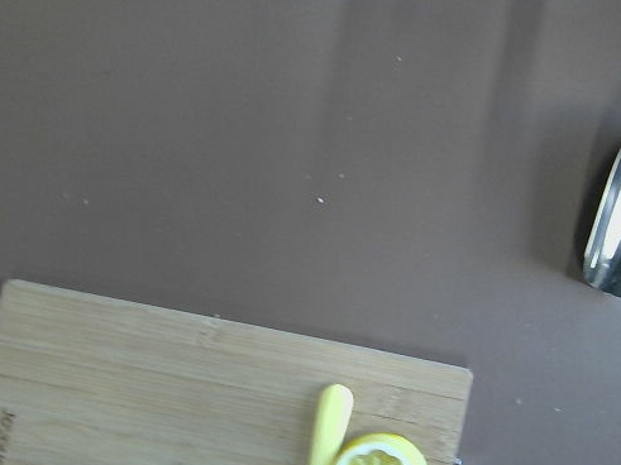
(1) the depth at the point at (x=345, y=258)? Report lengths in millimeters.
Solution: 420 mm.
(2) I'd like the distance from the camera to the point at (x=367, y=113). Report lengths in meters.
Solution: 0.425 m.
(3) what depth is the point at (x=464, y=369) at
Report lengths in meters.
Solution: 0.404 m.
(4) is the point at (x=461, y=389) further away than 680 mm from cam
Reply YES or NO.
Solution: NO.
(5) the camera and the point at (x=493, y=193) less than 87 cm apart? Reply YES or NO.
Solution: YES.
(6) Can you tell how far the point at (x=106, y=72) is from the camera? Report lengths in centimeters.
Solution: 42.6 cm.
